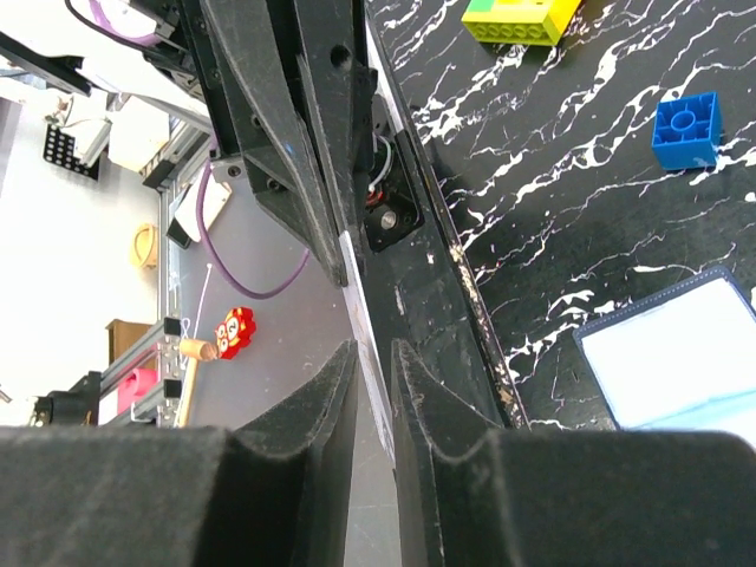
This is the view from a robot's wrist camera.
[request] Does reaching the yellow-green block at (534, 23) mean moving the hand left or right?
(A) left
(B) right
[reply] B
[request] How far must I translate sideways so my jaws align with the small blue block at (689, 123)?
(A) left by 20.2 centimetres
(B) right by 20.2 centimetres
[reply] B
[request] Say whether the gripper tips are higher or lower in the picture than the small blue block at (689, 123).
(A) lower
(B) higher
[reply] A
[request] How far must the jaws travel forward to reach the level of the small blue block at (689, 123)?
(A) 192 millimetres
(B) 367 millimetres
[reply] A
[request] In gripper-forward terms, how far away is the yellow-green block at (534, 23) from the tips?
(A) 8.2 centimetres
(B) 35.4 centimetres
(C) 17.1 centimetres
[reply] B
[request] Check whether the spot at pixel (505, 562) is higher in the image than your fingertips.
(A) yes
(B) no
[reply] B
